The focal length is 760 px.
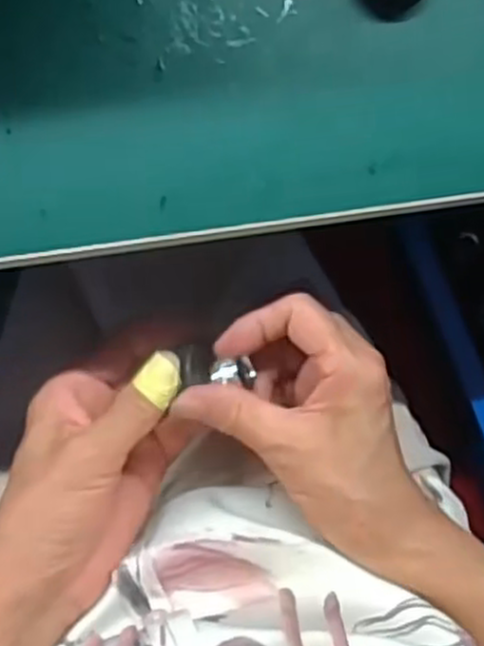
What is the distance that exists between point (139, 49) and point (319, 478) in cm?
20.9

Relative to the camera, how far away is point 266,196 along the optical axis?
1.072 ft

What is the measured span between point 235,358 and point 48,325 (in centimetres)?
17.1

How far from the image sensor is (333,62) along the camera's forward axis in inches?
12.89

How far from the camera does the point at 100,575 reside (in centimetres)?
36.8

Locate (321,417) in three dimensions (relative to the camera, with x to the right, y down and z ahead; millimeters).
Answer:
(38, 43, 361)

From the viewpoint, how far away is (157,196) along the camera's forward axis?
320 millimetres

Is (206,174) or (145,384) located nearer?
(206,174)

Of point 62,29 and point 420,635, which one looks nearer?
point 62,29

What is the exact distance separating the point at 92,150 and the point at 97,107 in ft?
0.062

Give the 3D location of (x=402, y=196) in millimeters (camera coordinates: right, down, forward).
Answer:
(72, -56, 331)

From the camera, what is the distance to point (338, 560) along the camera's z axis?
370 mm

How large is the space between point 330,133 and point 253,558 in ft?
0.660

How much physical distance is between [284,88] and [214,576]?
22.9 centimetres

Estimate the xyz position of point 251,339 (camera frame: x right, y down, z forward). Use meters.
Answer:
(0.005, 0.007, 0.376)

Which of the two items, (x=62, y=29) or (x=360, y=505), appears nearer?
(x=62, y=29)

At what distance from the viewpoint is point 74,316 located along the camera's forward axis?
494 mm

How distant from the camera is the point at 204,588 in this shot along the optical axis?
0.379 meters

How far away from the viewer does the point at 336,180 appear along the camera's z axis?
33.0cm

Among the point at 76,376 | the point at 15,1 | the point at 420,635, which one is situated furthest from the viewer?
the point at 76,376

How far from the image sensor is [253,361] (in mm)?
397

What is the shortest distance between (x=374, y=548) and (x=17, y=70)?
266 millimetres

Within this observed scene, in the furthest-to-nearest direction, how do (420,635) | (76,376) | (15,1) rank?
(76,376) → (420,635) → (15,1)
